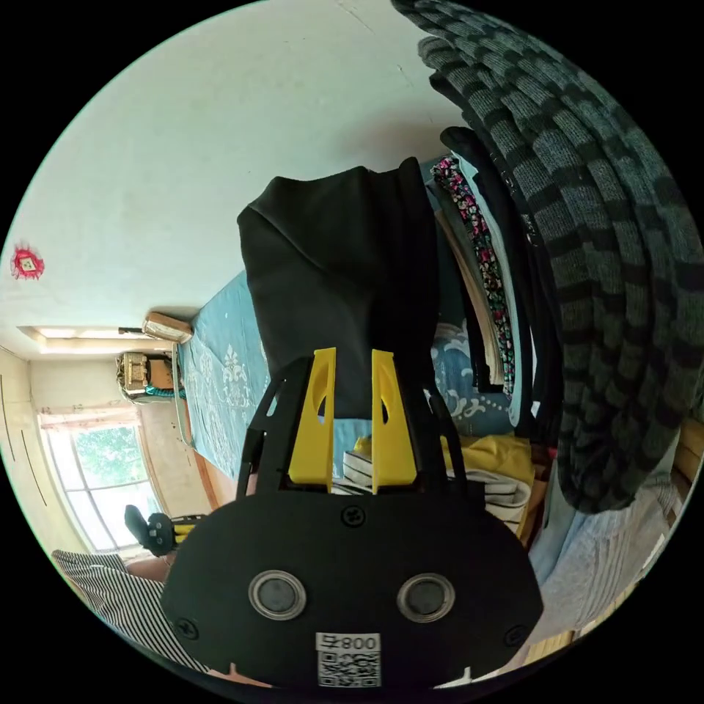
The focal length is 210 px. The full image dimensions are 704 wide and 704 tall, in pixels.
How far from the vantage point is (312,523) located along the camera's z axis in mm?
42

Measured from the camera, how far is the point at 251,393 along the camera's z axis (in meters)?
0.853

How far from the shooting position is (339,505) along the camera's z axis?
46mm

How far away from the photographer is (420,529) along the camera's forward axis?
0.040 m

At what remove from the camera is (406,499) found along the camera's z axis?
0.156 ft

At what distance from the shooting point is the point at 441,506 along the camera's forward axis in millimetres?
45

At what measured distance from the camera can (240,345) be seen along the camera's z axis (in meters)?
0.905

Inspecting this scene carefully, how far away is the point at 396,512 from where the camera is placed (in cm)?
4.4

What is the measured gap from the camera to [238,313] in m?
0.898
